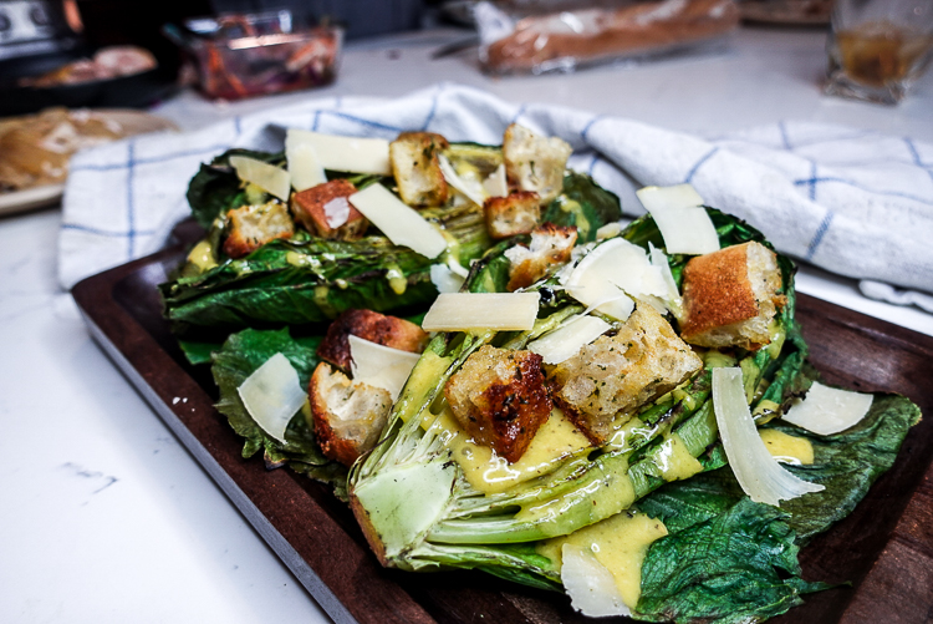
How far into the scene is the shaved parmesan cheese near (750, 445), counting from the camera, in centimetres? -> ~25.8 cm.
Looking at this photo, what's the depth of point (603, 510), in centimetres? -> ~24.4 cm.
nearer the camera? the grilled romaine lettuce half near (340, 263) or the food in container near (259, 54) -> The grilled romaine lettuce half.
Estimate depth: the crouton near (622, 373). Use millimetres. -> ~245 mm.
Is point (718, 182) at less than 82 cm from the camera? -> Yes.
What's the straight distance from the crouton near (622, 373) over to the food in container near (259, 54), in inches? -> ~20.8 in.
